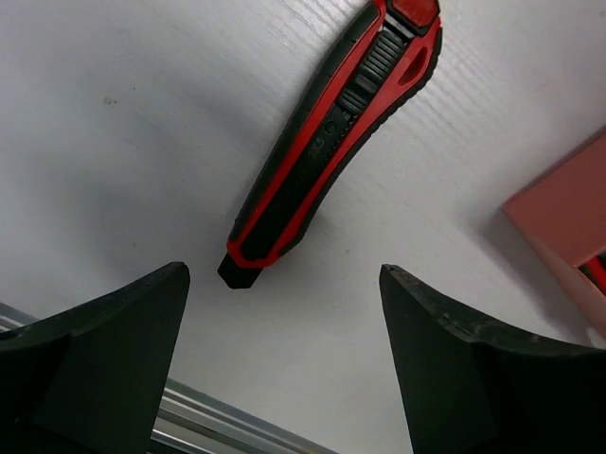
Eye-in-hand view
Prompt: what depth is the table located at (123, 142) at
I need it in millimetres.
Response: 171

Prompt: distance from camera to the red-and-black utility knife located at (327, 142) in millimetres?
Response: 161

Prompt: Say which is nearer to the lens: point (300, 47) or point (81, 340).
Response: point (81, 340)

